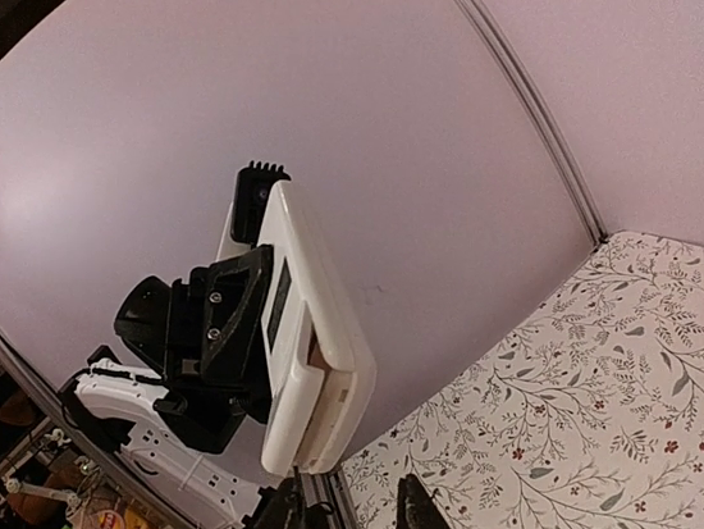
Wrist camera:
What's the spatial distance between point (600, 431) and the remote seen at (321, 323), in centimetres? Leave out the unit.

50.3

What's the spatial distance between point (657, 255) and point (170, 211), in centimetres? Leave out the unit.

81.1

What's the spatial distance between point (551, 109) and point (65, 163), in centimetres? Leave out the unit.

85.0

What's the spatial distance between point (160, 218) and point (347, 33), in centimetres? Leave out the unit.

42.5

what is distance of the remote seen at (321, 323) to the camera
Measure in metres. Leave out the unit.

0.120

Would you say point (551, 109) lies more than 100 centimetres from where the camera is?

nope

